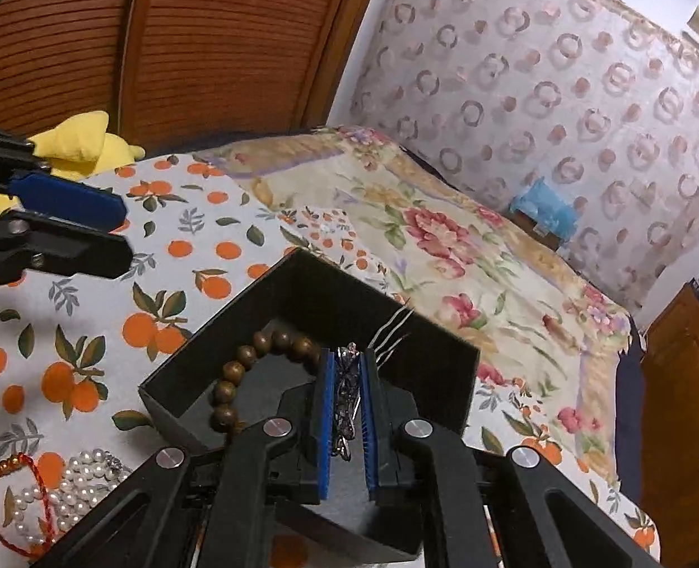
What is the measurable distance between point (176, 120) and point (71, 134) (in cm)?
43.8

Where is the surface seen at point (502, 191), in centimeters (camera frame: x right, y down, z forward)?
(87.8, -52.5, 179.6)

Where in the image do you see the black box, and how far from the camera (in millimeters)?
[331,302], 210 millimeters

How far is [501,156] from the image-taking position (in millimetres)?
1709

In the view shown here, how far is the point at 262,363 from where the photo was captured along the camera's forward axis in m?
0.20

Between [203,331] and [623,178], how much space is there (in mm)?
2022

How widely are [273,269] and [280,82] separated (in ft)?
3.57

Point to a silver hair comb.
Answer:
(349, 393)

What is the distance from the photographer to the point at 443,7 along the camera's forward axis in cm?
144.5

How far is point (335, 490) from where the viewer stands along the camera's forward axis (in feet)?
0.51

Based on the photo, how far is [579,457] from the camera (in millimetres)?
535

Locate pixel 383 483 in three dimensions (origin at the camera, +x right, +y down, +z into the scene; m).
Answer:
(0.008, 0.044, 0.067)

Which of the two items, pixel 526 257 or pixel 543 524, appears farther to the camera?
pixel 526 257

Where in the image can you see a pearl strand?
(74,491)

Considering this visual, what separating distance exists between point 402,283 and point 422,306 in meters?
0.07

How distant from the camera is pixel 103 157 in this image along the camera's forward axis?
476mm

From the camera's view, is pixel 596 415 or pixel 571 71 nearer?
pixel 596 415

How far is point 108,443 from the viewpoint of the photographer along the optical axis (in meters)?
0.14

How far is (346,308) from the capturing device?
20.8cm

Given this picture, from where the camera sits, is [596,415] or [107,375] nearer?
[107,375]
